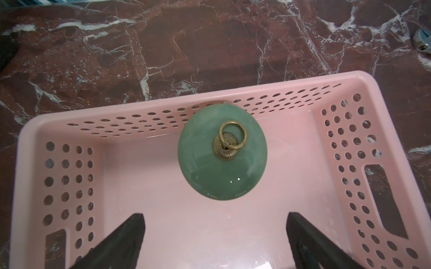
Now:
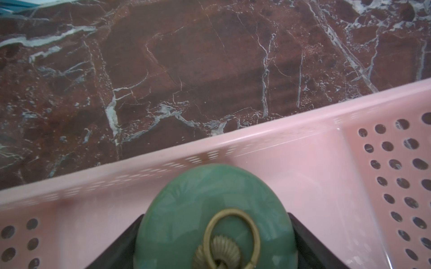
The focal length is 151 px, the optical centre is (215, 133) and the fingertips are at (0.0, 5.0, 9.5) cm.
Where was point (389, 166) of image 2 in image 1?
[337, 133]
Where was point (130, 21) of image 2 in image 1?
[161, 19]
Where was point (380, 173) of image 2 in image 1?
[333, 140]
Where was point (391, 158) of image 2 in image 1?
[338, 127]
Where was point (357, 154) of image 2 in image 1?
[320, 129]
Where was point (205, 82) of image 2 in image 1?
[216, 69]
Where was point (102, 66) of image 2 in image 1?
[139, 50]
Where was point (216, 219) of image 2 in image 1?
[225, 123]
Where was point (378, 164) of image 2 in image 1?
[332, 133]
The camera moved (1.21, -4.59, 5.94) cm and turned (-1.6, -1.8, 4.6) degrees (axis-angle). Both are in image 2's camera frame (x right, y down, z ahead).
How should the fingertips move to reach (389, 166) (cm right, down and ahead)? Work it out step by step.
Same point in image 1: (337, 133)
Lens distortion: small
With the camera's turn undone = (337, 133) rotated by (1.6, 1.8, -4.6) degrees = (345, 118)
Disparity in y = 118 - 166 = -48 px
Pixels from centre = 118 - 133 = -15 px
Depth = (focal length * move down - pixels from centre * move ahead) / disparity = (151 * (-4.59) - (-15) * 5.94) / (-48) = (-693.09 - (-89.1)) / (-48) = -603.99 / (-48) = 12.6 cm
Right of the camera ≈ 14.6 cm
Down from the camera ≈ 2.6 cm
Offset = (right, down, depth) - fingertips = (14.6, 2.6, 12.6) - (0.0, 5.0, 9.5) = (14.6, -2.4, 3.1) cm
Is that point where the fingertips would close? no
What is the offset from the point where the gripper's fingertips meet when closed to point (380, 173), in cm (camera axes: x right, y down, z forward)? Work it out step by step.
Same point in image 1: (333, 140)
Lens distortion: small
With the camera's turn undone = (333, 140) rotated by (1.6, 1.8, -4.6) degrees = (341, 126)
Disparity in y = 126 - 173 = -47 px
Pixels from centre = 126 - 133 = -7 px
Depth = (focal length * move down - pixels from centre * move ahead) / disparity = (151 * (-4.59) - (-7) * 5.94) / (-47) = (-693.09 - (-41.58)) / (-47) = -651.51 / (-47) = 13.9 cm
Right of the camera ≈ 15.3 cm
Down from the camera ≈ 3.5 cm
Offset = (right, down, depth) - fingertips = (15.3, 3.5, 13.9) - (0.0, 5.0, 9.5) = (15.3, -1.5, 4.4) cm
Is that point where the fingertips would close? no
